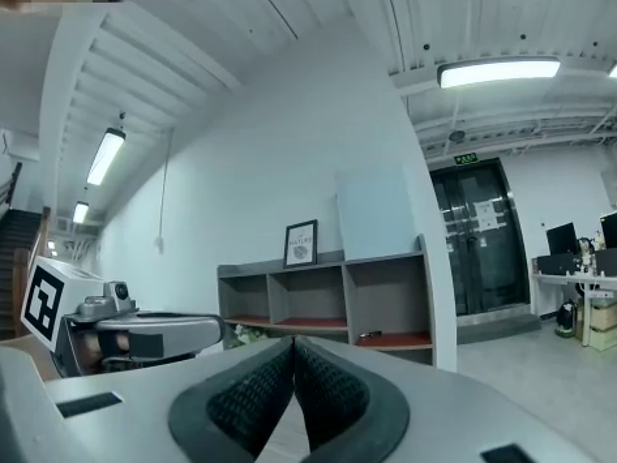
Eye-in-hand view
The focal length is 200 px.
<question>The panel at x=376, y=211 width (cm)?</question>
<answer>25.4</answer>
